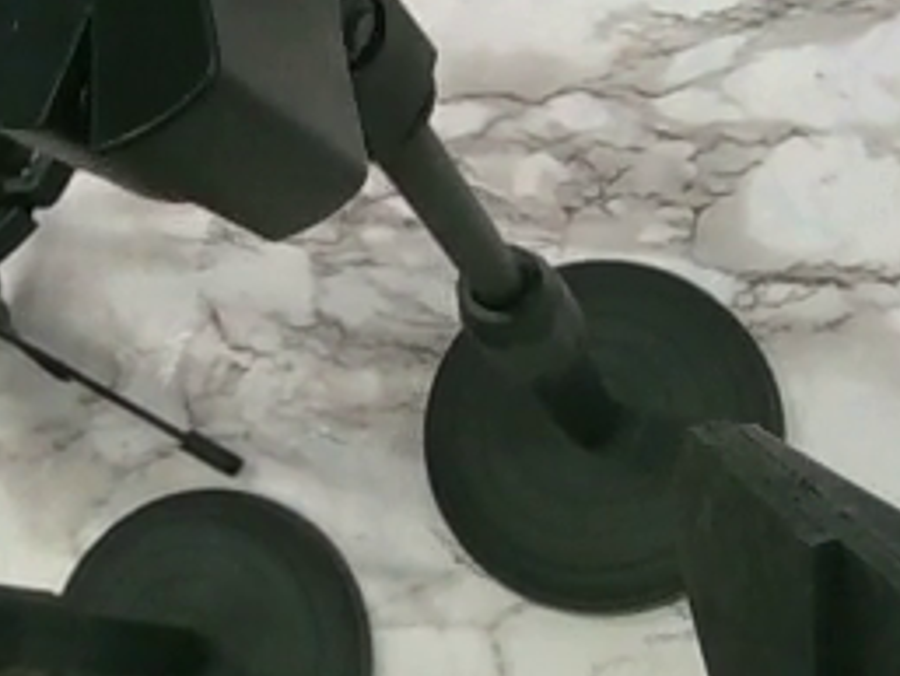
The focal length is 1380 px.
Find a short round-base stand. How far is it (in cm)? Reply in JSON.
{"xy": [579, 523], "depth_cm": 41.6}
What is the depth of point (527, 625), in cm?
42.3
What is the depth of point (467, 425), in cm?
43.8
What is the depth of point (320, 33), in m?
0.15
